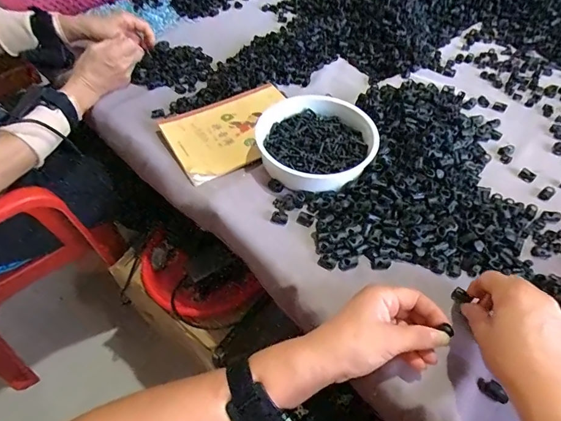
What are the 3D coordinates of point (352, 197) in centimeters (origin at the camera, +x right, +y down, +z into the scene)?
(9.1, -1.7, 46.9)

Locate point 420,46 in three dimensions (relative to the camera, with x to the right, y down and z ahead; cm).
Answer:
(25.9, -30.3, 68.9)

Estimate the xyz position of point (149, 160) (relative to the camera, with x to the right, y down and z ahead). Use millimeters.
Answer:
(-198, -75, 560)

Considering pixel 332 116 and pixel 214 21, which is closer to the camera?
pixel 332 116

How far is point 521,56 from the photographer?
0.695 m

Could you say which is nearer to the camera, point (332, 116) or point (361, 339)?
point (361, 339)

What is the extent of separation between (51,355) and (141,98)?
2.233ft

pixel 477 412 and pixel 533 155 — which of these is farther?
pixel 533 155

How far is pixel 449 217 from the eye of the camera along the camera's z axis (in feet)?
1.460

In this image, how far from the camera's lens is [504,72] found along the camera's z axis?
663 mm

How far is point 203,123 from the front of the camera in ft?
1.884

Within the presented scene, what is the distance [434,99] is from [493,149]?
0.113 m

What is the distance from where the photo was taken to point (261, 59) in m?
0.661

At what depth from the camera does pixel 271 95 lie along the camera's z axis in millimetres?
623

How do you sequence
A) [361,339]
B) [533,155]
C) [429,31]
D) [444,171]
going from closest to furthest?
[361,339]
[444,171]
[533,155]
[429,31]

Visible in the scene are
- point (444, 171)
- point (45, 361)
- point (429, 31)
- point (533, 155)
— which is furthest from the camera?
point (45, 361)

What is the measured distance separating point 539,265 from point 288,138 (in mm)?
345

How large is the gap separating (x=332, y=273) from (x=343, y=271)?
1.2cm

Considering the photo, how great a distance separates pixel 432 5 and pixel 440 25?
5.5 cm

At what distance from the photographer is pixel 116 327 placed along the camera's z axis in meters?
0.944

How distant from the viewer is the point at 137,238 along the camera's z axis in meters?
0.726

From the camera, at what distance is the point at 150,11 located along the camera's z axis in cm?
75.7

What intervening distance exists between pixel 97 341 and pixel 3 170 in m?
0.568
